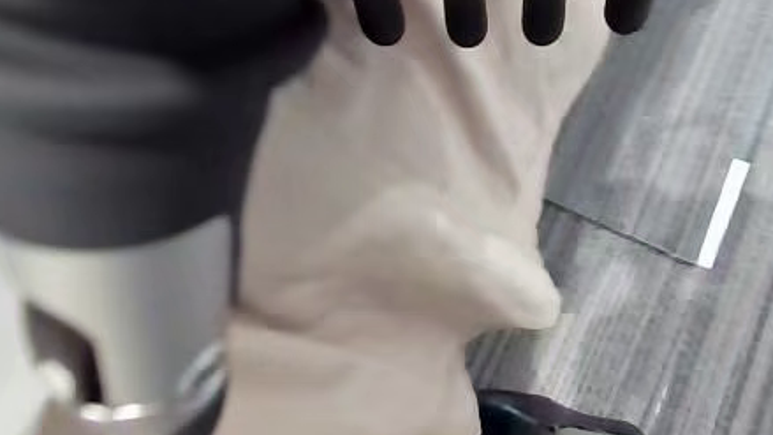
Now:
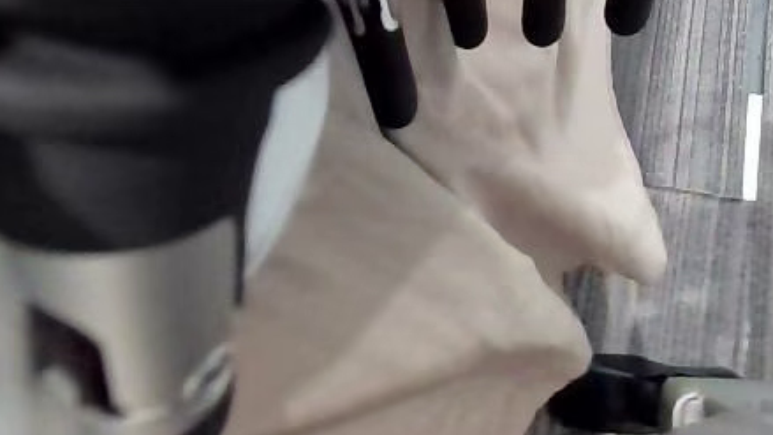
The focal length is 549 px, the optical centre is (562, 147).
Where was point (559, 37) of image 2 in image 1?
on the gripper
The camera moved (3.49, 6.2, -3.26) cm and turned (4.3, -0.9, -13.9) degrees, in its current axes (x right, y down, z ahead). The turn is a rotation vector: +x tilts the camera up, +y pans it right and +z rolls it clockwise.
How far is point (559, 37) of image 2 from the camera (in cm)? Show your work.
Match in image 1: it moves with the camera, so can't triangulate
Estimated depth ≈ 18.3 cm
